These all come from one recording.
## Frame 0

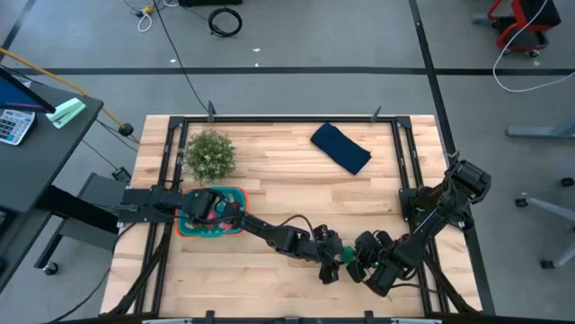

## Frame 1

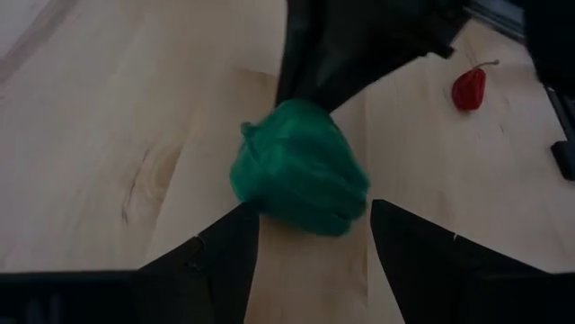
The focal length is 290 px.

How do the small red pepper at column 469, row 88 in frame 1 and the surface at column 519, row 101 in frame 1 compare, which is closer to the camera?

small red pepper at column 469, row 88 in frame 1

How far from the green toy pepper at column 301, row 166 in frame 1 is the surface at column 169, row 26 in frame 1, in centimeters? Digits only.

14.3

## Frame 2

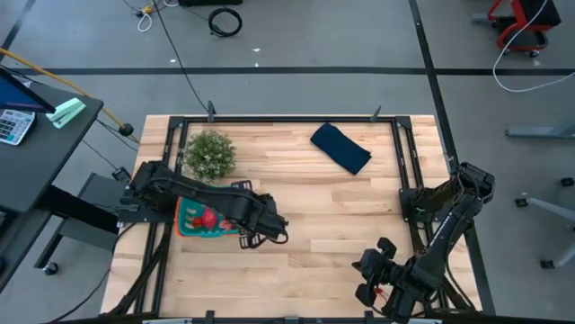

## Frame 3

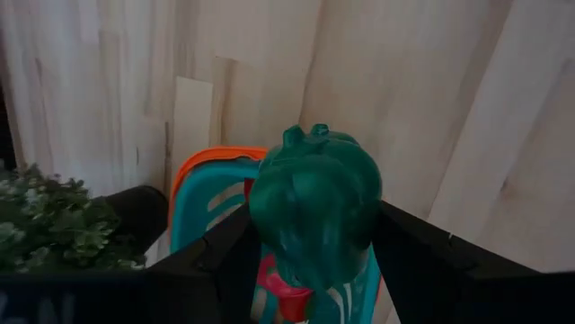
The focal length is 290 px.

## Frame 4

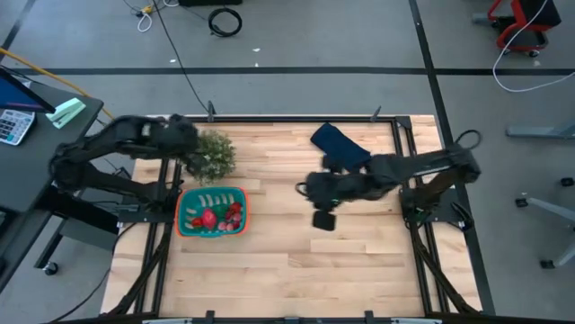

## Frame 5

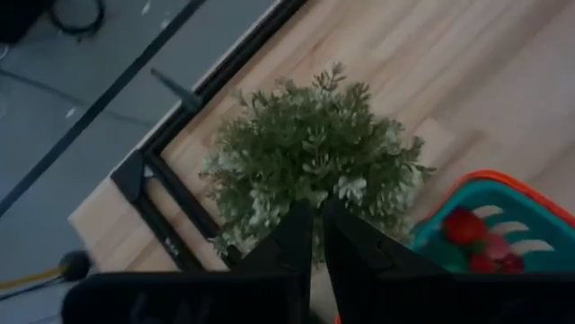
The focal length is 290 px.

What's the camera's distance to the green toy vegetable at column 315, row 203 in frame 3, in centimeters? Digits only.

8.4

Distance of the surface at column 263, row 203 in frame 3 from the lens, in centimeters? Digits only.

8.8

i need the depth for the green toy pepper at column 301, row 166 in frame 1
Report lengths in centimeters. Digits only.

10.1

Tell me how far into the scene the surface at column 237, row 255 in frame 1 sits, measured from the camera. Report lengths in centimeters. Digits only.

7.7

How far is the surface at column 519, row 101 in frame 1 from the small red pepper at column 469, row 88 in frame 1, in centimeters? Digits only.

6.9

